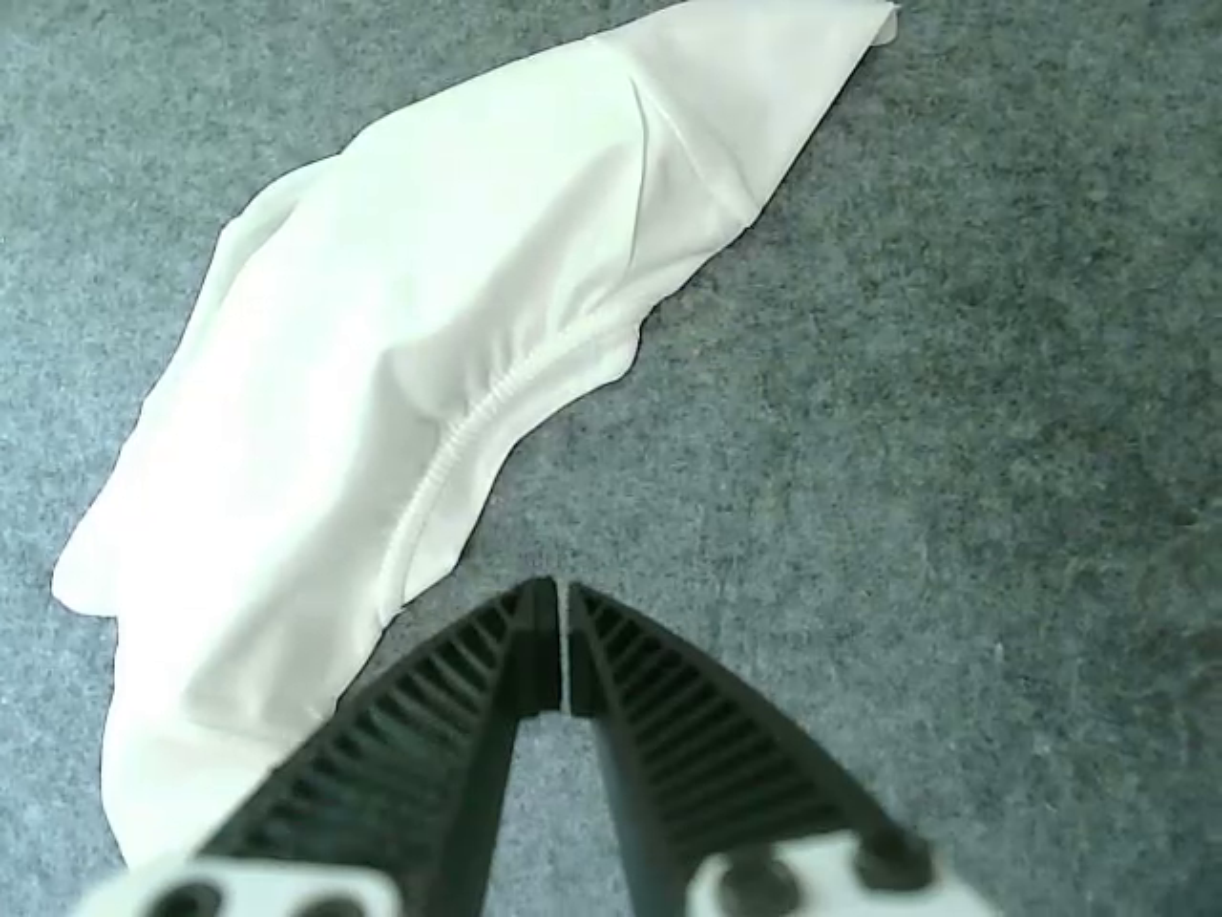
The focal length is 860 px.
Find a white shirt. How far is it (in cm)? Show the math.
Position in the image: (421, 365)
Endpoints: (247, 207), (518, 440)
Size in the image = sqrt((518 - 247)^2 + (440 - 207)^2) = 357 px
Actual size: about 11.9 cm
Depth = focal length * actual size / size in the image = 860 * 11.9 / 357 = 28.7 cm
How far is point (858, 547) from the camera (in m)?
0.287
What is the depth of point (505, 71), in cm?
28.5
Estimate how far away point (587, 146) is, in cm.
26.8
